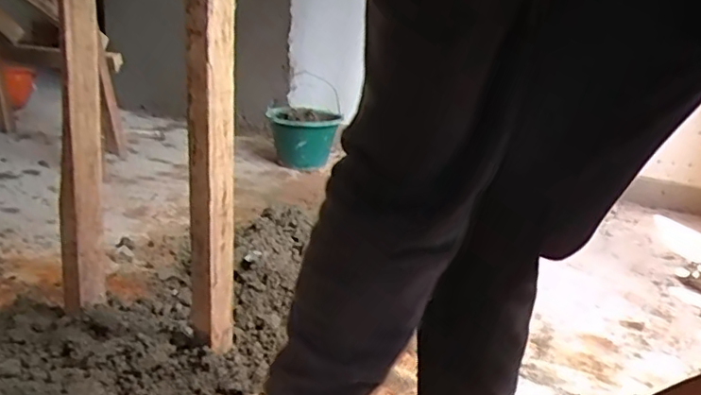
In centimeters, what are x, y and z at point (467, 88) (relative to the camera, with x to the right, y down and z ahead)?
(6.8, -6.4, 32.7)

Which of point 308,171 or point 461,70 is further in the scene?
point 308,171

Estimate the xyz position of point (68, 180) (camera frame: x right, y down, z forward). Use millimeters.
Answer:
(-399, -25, 791)

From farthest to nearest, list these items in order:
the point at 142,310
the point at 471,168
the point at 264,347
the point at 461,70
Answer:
1. the point at 142,310
2. the point at 264,347
3. the point at 471,168
4. the point at 461,70

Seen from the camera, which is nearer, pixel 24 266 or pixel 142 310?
pixel 142 310

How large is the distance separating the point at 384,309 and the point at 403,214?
6.4 centimetres

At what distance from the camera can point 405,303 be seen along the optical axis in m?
0.374

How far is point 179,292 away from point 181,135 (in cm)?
118.7

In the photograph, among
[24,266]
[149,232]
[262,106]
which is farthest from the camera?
[262,106]

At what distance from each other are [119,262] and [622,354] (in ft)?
3.213

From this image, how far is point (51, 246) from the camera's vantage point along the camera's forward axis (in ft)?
3.828

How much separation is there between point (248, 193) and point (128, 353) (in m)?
0.865

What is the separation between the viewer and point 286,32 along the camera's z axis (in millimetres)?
2049

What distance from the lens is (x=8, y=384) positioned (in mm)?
759

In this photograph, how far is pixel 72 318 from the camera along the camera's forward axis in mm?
886

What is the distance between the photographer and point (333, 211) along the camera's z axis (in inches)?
14.94

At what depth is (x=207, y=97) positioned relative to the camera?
695mm

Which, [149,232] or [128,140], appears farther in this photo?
[128,140]

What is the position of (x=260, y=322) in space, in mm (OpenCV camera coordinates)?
(-147, 204, 912)

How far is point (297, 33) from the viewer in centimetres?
197.5

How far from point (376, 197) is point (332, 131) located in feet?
4.941

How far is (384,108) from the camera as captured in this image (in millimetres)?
350

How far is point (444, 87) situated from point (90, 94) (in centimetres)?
67.4
